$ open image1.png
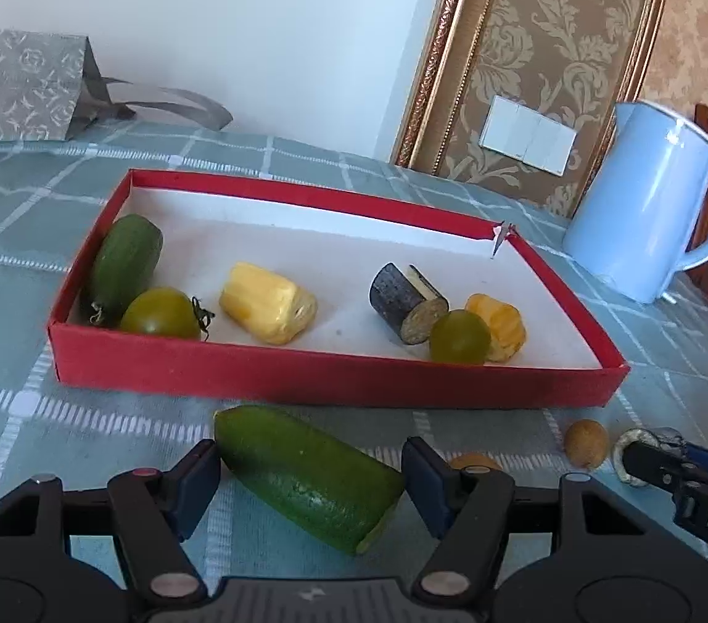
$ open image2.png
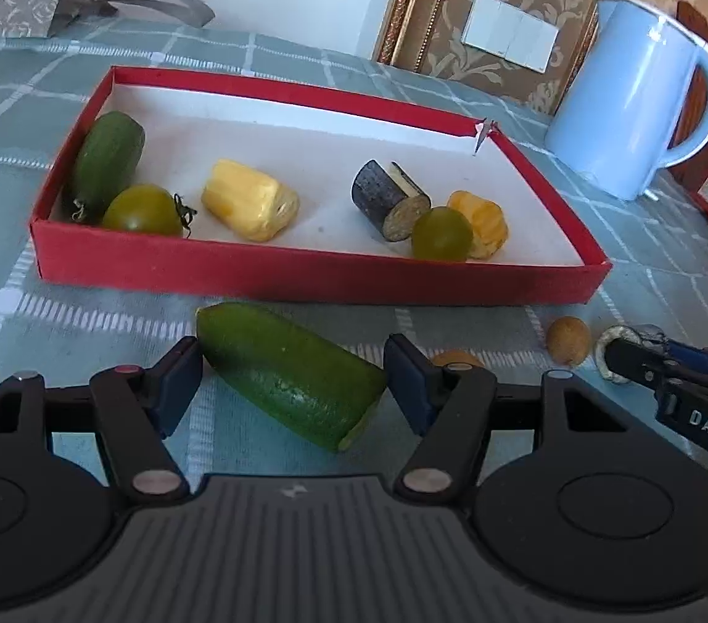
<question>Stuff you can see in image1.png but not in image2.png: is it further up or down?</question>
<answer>up</answer>
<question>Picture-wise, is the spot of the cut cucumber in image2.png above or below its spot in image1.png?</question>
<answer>above</answer>
